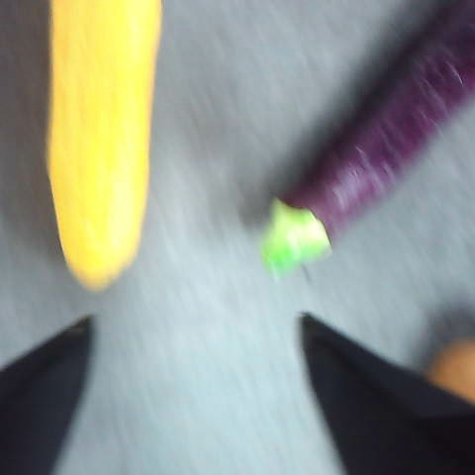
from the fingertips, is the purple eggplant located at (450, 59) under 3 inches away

No.

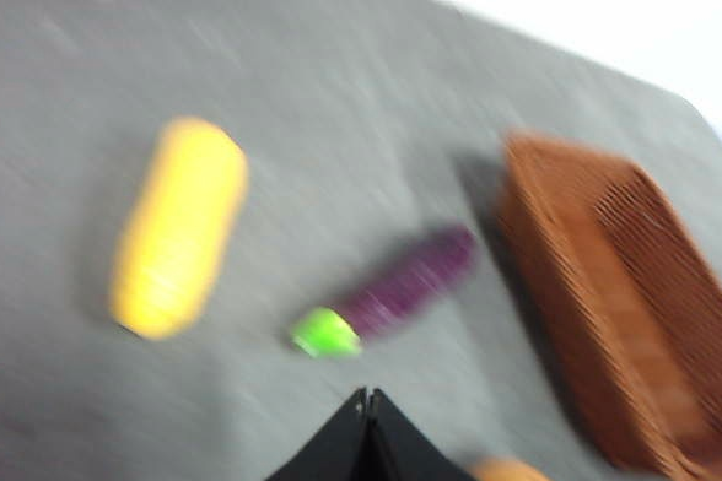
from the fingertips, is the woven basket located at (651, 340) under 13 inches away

No.

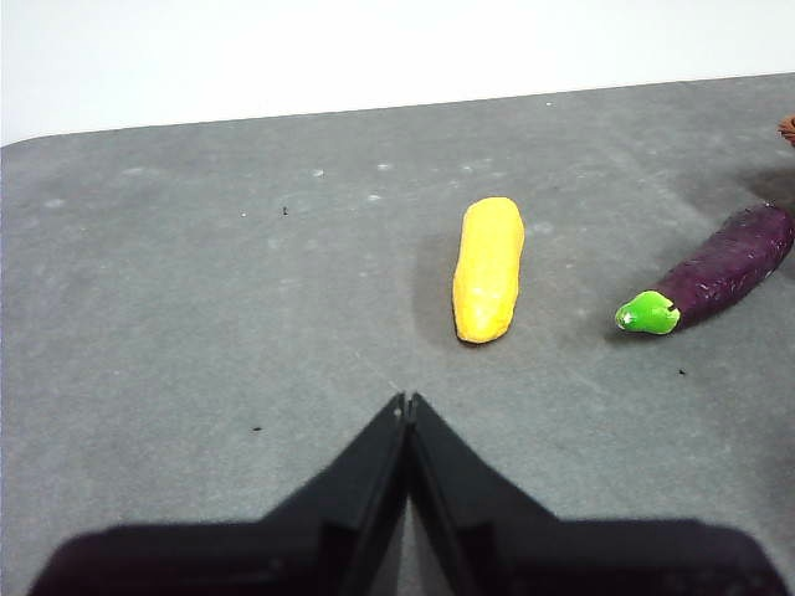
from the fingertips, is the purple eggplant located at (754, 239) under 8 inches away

No.

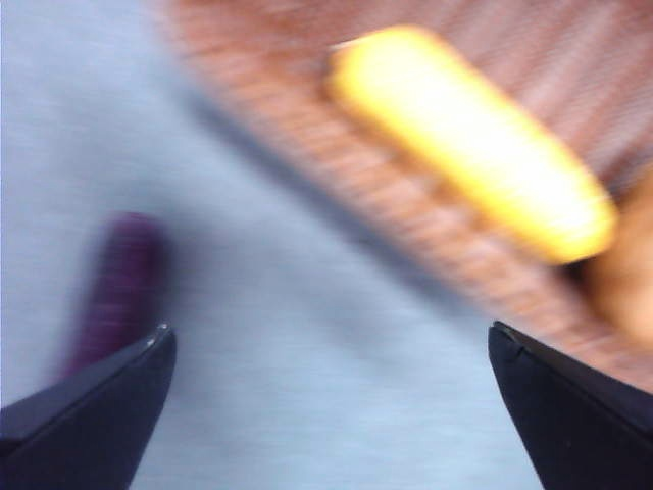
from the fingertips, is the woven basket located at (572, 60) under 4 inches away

No.

